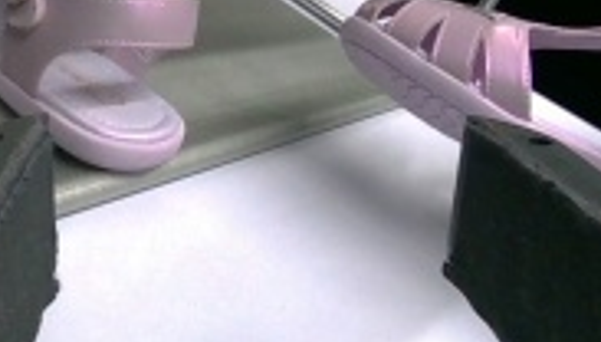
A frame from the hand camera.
Operator: what's the real distance pixel (408, 231) to pixel (290, 284)
[A] 17 cm [B] 34 cm [C] 8 cm
Robot: C
Operator: how far away is pixel (504, 251) from the camera in this shot
[A] 10 cm [B] 5 cm [C] 7 cm
Robot: A
Operator: How far is it from pixel (70, 212) over to pixel (293, 44)?
[A] 36 cm [B] 23 cm [C] 15 cm
Robot: B
